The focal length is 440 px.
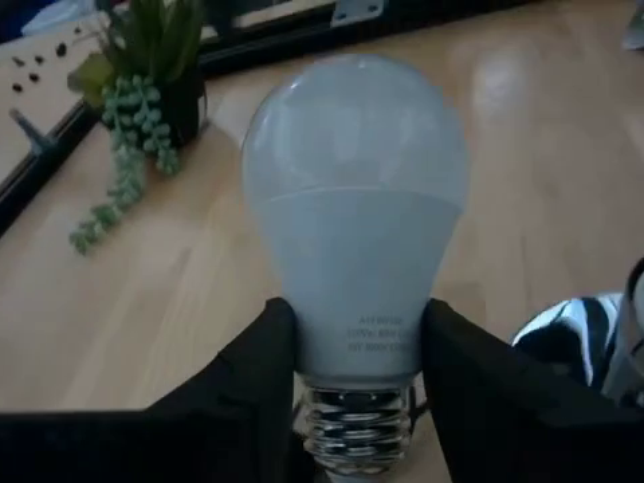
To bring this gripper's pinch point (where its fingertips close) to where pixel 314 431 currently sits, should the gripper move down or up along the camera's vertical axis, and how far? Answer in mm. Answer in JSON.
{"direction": "down", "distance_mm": 25}

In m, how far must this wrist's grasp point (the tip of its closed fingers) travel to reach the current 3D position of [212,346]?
0.132

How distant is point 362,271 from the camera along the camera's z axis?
3.76 inches

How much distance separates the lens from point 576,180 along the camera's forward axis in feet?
0.731

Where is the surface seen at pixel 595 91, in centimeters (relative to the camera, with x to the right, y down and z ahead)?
(16.8, -9.2, 26.7)

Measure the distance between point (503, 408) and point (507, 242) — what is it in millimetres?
160

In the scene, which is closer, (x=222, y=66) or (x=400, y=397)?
(x=400, y=397)

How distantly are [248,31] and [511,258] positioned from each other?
39.7 cm

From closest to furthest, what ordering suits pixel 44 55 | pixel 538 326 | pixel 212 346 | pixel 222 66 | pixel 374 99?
pixel 374 99 < pixel 538 326 < pixel 212 346 < pixel 222 66 < pixel 44 55

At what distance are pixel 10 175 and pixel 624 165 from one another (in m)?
0.498

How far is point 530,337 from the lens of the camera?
0.559 ft

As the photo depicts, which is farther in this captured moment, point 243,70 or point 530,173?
point 243,70

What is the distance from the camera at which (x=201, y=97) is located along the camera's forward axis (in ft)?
1.203

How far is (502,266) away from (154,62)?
277mm

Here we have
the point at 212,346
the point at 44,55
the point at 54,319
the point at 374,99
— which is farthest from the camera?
the point at 44,55

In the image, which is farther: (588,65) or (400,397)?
(588,65)

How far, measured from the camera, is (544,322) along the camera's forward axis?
17.3cm

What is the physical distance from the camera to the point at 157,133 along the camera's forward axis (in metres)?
0.331

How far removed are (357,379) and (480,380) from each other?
0.111 feet

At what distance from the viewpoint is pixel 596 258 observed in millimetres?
190

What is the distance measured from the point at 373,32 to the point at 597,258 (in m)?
0.303

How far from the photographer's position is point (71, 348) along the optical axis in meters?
0.250

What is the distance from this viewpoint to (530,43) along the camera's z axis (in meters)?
0.325

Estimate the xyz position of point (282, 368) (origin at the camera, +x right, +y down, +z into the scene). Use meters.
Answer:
(-0.007, 0.023, 0.078)

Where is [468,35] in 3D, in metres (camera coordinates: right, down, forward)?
(0.122, -0.171, 0.361)

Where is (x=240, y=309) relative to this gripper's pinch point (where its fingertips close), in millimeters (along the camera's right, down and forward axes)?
(-52, 16, 121)

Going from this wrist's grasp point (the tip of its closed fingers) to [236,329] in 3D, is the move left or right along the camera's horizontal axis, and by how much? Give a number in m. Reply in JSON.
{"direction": "left", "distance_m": 0.053}
